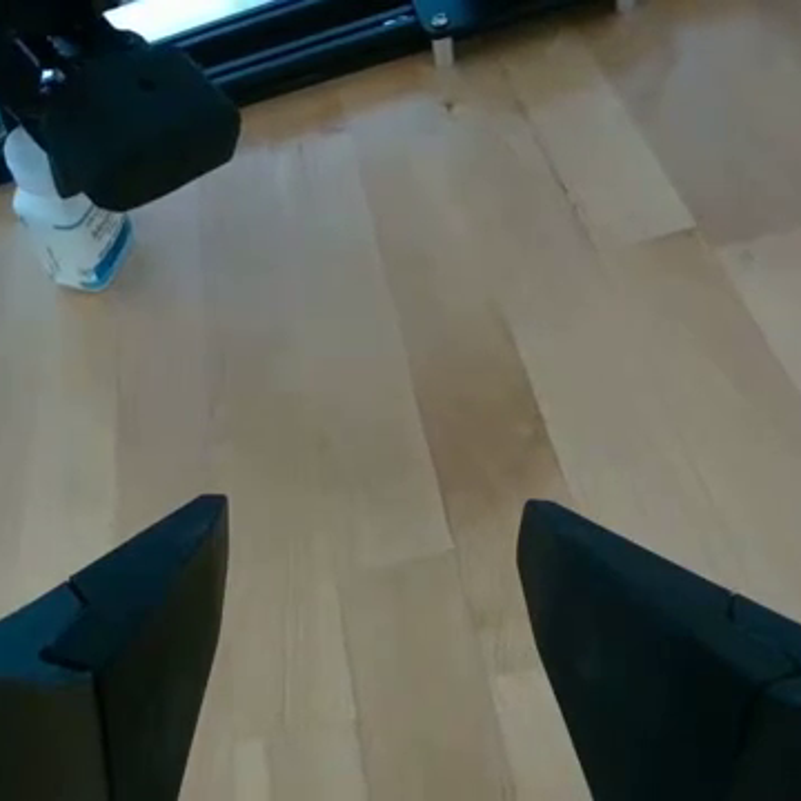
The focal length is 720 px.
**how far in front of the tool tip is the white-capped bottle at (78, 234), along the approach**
approximately 277 mm

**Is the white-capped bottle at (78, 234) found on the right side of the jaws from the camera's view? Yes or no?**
no

